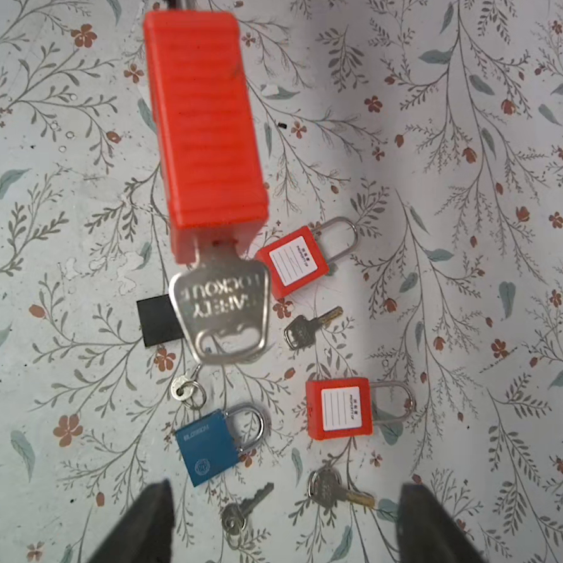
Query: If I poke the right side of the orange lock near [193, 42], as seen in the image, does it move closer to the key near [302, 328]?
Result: no
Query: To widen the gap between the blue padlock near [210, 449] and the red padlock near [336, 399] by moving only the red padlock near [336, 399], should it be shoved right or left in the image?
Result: right
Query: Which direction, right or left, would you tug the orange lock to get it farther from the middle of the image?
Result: left
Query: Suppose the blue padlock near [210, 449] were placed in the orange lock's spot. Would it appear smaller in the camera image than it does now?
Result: no
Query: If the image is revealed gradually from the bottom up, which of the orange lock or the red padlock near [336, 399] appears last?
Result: the orange lock
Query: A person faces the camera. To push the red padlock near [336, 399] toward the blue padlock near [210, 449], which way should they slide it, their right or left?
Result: right
